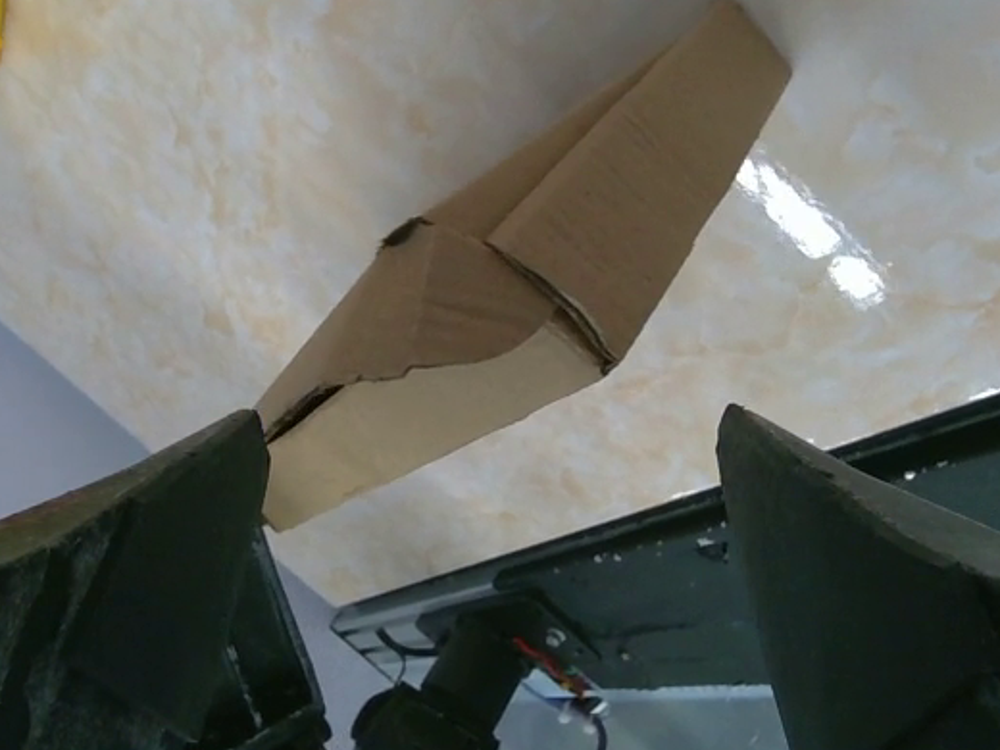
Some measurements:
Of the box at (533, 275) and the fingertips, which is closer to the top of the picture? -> the box at (533, 275)
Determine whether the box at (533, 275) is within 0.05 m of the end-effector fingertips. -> yes
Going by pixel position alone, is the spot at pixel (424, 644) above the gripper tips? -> no
